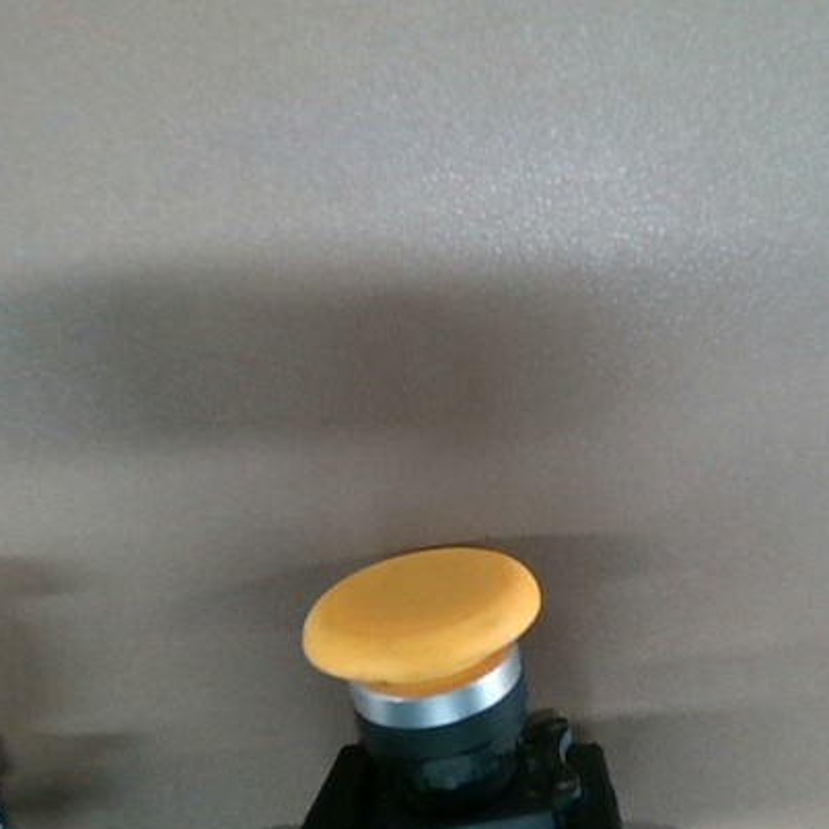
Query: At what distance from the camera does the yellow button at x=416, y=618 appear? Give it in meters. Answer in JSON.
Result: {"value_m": 0.135}
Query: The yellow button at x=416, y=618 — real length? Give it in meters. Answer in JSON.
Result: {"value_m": 0.041}
